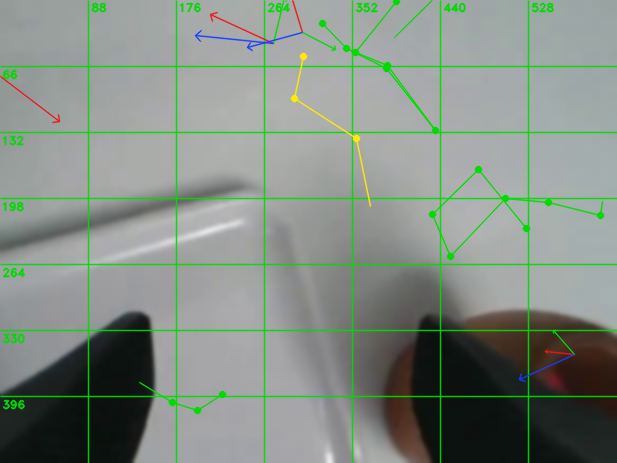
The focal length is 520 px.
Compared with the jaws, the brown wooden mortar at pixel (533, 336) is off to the right.
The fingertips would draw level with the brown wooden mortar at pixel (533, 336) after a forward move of 10 centimeters.
